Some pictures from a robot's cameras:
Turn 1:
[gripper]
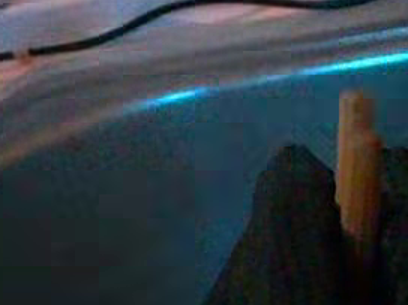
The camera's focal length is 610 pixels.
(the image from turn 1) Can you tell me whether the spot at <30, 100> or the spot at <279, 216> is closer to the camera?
The spot at <279, 216>
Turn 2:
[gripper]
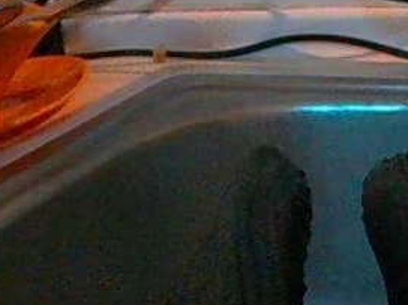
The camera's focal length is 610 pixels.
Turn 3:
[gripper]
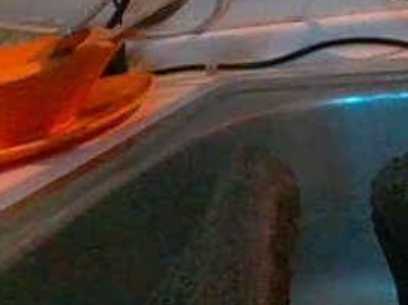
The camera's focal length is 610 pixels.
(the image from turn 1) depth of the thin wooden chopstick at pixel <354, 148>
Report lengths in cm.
7.4 cm
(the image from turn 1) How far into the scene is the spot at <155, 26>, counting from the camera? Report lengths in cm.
40.4 cm
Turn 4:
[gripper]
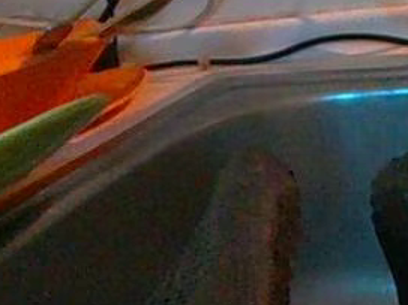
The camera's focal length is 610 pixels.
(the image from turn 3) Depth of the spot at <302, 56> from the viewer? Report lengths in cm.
52.1 cm
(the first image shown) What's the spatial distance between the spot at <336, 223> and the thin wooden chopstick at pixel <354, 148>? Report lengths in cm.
1.0 cm
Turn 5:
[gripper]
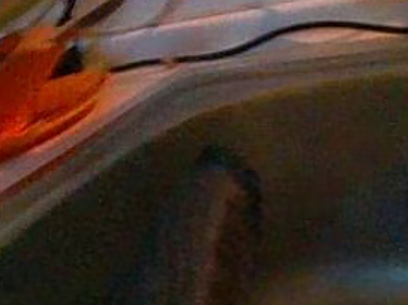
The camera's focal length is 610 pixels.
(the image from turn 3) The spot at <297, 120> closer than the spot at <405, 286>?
No
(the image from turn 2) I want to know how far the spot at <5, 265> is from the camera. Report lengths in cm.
27.4 cm
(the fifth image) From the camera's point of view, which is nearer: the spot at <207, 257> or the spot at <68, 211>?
The spot at <207, 257>
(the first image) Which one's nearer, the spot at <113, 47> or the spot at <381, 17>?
The spot at <381, 17>
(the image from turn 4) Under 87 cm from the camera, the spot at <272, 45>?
Yes
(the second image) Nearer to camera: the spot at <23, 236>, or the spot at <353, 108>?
The spot at <23, 236>
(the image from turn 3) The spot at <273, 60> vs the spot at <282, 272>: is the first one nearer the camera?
No
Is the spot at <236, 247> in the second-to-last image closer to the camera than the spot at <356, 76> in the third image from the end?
Yes
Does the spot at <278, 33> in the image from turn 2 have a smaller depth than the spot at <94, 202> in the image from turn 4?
No
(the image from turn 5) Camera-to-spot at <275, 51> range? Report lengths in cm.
50.4 cm
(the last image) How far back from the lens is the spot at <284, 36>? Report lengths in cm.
50.4 cm
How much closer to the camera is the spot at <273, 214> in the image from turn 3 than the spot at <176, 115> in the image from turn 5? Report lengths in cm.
34.7 cm
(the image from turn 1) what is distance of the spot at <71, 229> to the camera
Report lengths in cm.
31.7 cm
